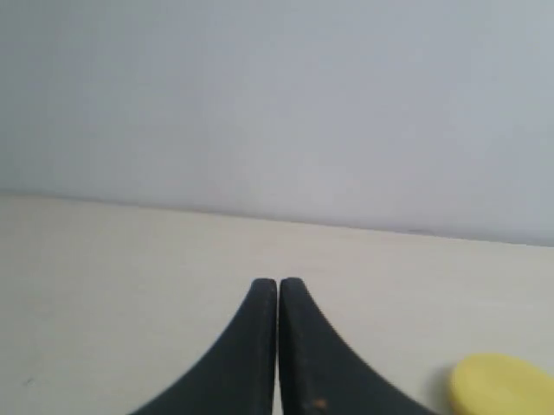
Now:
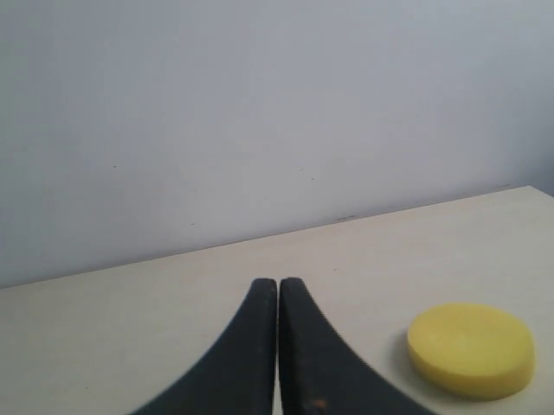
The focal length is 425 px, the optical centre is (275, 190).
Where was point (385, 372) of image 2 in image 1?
[420, 399]
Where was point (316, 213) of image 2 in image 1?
[388, 221]
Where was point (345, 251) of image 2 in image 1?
[409, 268]
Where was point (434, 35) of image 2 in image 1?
out of view
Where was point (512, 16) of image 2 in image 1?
out of view
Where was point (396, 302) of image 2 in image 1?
[447, 336]
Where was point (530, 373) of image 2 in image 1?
out of view
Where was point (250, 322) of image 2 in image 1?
on the gripper
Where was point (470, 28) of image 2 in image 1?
out of view
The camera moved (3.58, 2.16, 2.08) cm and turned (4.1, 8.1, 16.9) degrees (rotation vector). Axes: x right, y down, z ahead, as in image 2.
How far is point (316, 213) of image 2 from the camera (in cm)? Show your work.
Match in image 1: (388, 221)
Lens distortion: small
Without the rotation = (388, 221) rotated by (-4.1, -8.1, -16.9) degrees = (335, 225)
Shift in x = 335 - 316 = 19 px
Pixels from centre = 335 - 275 = 60 px
Depth = (focal length * move right - pixels from centre * move ahead) / shift = (425 * 3.58 - 60 * 2.08) / 19 = (1521.5 - 124.8) / 19 = 1396.7 / 19 = 73.5 cm
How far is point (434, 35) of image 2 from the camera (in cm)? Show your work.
Match in image 1: out of view, so can't triangulate
Depth: about 63.4 cm
